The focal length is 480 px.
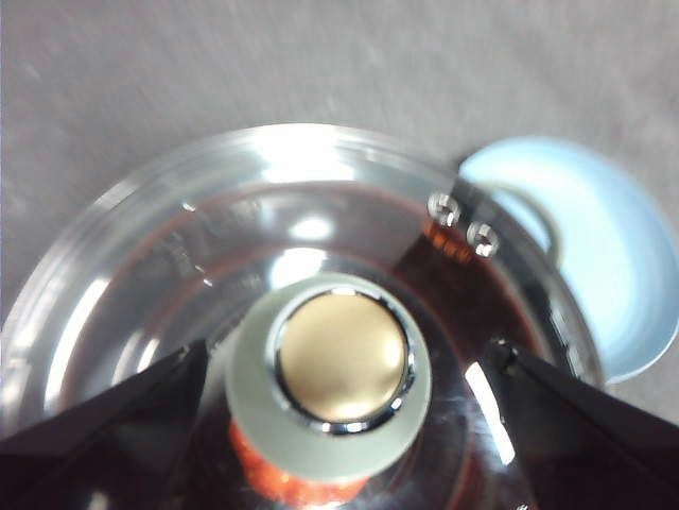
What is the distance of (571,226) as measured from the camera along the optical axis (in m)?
0.410

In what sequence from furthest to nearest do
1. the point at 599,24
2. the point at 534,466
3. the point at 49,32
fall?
the point at 599,24 > the point at 49,32 > the point at 534,466

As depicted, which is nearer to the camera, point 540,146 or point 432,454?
point 432,454

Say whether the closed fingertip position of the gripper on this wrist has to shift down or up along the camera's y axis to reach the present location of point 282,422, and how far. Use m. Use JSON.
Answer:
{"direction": "down", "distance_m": 0.023}

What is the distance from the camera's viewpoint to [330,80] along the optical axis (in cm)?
44.0

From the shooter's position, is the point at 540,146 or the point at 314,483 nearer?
the point at 314,483

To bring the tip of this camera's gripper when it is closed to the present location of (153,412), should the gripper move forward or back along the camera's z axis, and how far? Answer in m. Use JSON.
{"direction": "back", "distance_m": 0.022}

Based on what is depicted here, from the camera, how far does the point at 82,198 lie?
360 mm

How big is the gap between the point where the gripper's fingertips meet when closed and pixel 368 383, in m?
0.023

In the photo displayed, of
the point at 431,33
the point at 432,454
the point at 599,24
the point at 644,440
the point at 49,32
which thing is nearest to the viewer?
the point at 644,440

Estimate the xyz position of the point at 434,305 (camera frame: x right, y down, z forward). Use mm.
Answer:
(49, 28, 274)

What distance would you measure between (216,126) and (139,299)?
0.687 ft

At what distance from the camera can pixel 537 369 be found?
108 mm

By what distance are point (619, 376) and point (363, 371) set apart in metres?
0.281

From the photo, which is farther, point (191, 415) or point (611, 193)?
point (611, 193)

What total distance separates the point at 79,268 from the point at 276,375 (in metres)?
0.113

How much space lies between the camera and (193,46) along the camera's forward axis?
43.3cm

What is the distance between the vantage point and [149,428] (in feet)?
0.327

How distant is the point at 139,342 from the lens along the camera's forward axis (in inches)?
9.20

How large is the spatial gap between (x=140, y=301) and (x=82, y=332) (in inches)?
1.22

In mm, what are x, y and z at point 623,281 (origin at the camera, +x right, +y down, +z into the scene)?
(225, 21, 396)

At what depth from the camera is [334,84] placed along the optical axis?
0.439 meters

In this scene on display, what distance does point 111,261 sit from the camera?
214 mm

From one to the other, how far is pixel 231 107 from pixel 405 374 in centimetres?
33.0

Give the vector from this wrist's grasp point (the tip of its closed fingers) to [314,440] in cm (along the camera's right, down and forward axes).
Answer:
(-1.2, 3.0, 3.2)

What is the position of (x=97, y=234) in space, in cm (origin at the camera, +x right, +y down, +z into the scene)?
(-10.7, -0.9, 20.6)

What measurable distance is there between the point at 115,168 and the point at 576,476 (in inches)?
14.73
